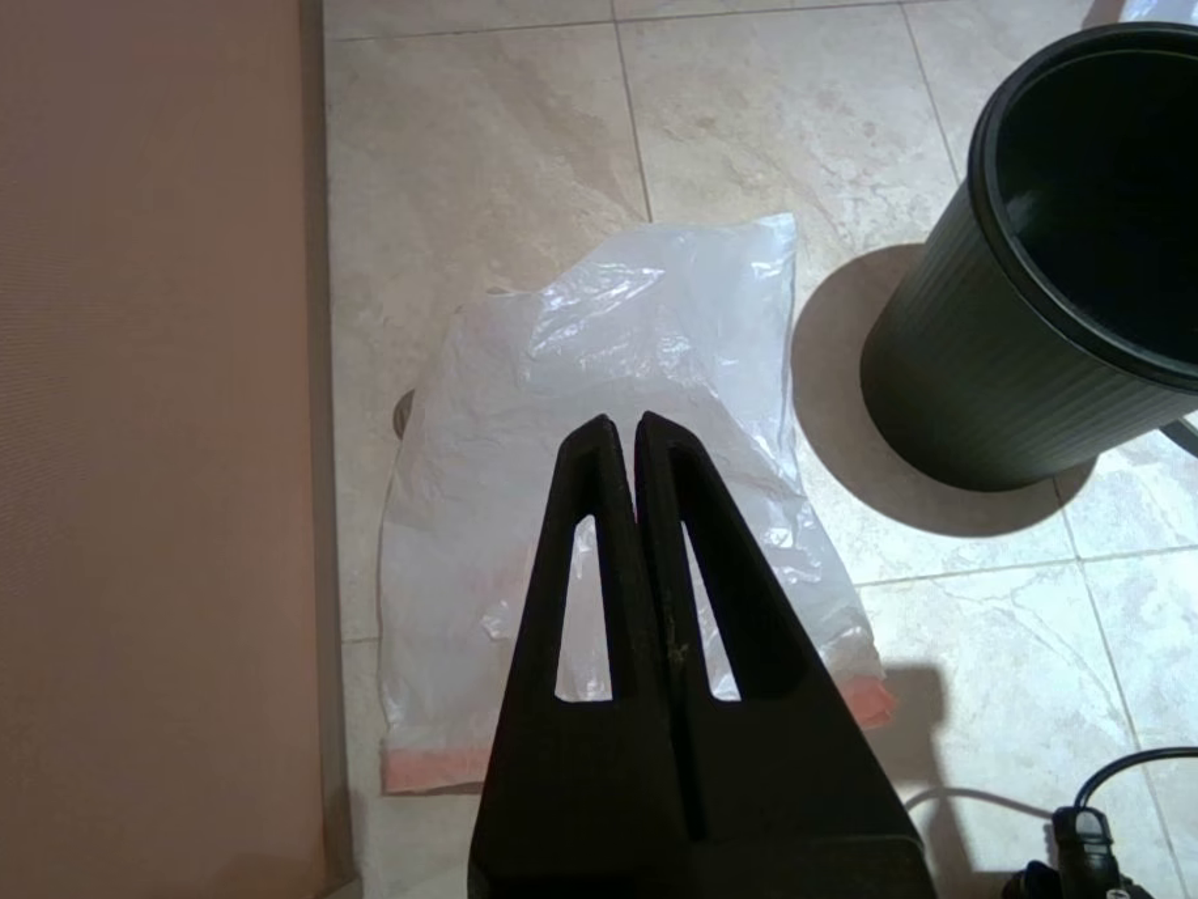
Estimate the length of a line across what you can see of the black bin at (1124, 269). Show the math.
Physical size ≈ 24.2 cm
Edges: (1047, 48), (1176, 418)
Size in pixels = √((1176 − 1047)² + (418 − 48)²) = 392 px
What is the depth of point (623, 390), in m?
0.534
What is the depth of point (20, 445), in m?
0.290
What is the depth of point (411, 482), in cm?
60.9
